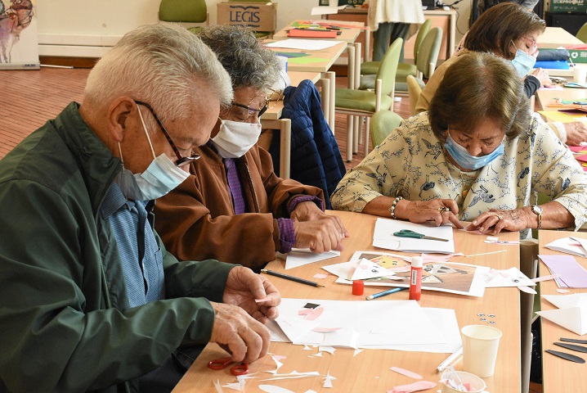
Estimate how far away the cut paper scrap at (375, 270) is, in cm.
194.9
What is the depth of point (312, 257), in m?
2.08
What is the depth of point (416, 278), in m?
1.78
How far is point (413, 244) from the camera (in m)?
2.22
